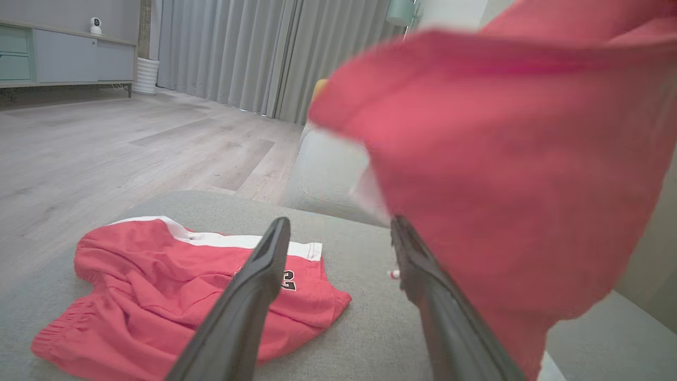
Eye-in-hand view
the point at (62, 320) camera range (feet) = 0.6
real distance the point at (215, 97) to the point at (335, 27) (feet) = 6.0
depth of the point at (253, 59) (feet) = 10.9
